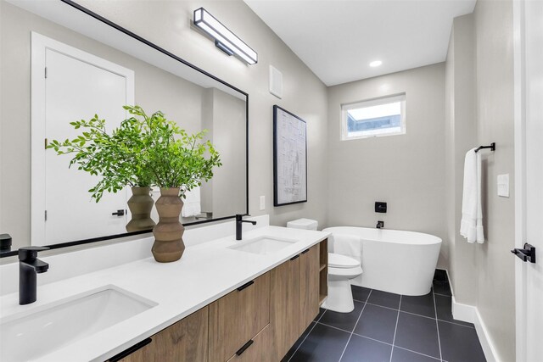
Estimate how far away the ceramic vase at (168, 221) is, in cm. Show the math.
Edges: (168, 187), (168, 262)
Physical size ≈ 35.7 cm
Apparent size = 262 − 187 = 75 px
Focal length ≈ 250 px
Distance from the camera = focal length × physical size / apparent size = 250 × 35.7 / 75 = 119.0 cm
